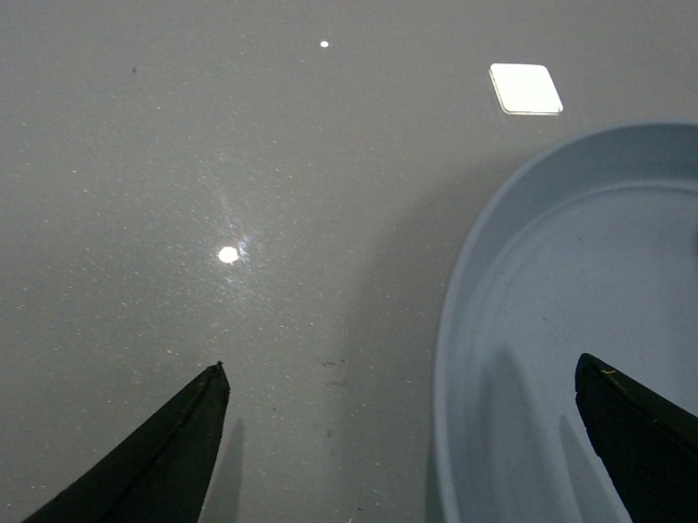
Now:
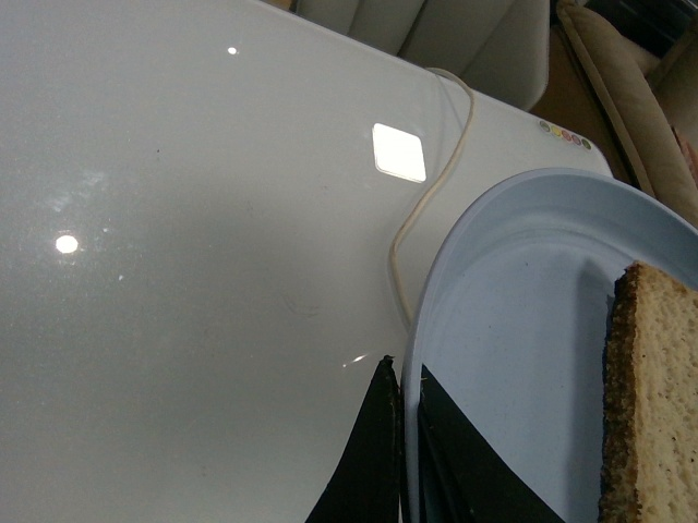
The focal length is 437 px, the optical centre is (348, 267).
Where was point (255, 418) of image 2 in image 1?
out of view
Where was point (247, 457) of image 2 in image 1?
out of view
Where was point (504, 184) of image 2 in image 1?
moved
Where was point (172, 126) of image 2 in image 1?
out of view
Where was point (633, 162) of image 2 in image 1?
out of view
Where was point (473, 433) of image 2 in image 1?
on the gripper
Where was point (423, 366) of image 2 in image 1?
on the gripper
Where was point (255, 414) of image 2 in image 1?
out of view
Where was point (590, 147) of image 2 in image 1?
out of view
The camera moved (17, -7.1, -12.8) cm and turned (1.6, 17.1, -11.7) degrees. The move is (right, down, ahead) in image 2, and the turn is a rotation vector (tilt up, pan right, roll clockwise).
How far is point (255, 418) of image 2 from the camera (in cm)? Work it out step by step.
Match in image 1: out of view, so can't triangulate
Depth ≈ 31.7 cm
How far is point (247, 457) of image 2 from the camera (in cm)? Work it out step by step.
Match in image 1: out of view, so can't triangulate
Depth ≈ 30.3 cm
